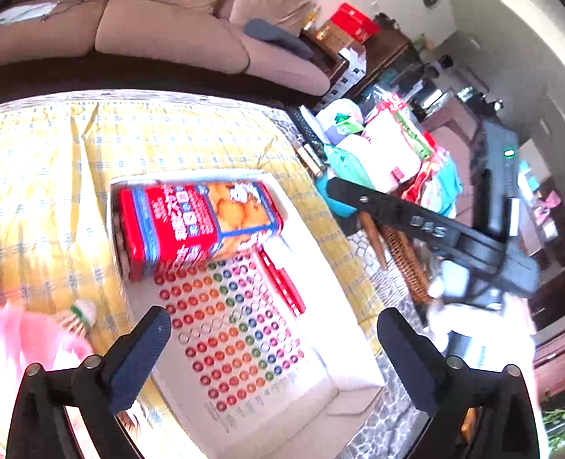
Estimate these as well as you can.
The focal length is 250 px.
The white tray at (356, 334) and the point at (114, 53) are 95.9 centimeters apart.
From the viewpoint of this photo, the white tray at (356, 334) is 25.6 centimeters away.
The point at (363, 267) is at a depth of 45.9 centimeters.
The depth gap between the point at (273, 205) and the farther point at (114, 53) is 23.4 centimeters.
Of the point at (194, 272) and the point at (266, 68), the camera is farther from the point at (266, 68).
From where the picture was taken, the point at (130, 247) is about 15.8 centimeters away.
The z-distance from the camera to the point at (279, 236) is 30.5 centimeters.
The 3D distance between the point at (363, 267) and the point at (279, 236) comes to 23.3 centimeters.
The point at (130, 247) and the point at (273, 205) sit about 15.6 centimeters from each other.
